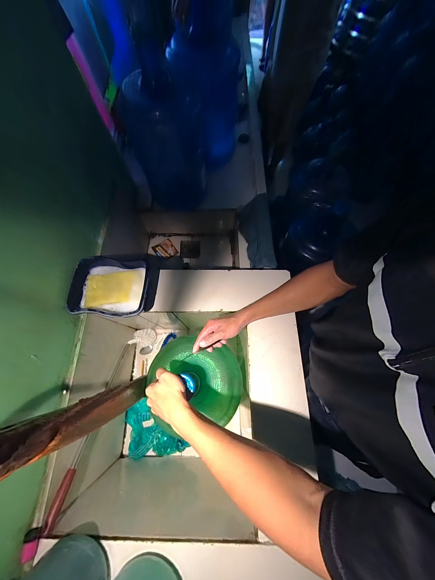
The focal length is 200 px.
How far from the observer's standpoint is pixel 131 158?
0.79 m

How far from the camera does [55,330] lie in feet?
1.58

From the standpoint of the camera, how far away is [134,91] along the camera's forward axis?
23.30 inches

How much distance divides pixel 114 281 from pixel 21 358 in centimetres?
24.9

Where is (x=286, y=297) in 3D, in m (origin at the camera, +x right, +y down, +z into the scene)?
(0.156, 0.018, 0.442)

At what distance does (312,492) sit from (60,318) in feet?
1.98

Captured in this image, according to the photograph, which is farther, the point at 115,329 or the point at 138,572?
the point at 115,329

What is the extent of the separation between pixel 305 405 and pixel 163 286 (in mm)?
493

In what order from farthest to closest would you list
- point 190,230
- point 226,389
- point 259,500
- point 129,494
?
point 190,230 → point 129,494 → point 226,389 → point 259,500

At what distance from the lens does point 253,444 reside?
0.29 m

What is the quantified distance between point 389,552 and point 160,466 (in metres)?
0.81

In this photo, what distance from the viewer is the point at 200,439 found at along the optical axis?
297 millimetres

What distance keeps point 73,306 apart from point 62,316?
0.04 meters

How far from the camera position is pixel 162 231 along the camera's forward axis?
1.04 metres

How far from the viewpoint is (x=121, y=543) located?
0.41 meters

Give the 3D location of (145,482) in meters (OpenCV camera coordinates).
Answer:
(-0.236, 0.635, 0.643)

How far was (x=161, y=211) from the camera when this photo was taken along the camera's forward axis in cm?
91.0

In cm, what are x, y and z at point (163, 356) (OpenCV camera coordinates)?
(-14.3, 17.6, 51.4)

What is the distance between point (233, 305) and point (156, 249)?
65.3cm

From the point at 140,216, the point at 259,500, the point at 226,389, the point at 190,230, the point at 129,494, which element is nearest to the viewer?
the point at 259,500

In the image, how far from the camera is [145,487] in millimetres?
622

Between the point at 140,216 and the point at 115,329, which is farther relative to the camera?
the point at 140,216

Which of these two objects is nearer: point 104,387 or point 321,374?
point 321,374
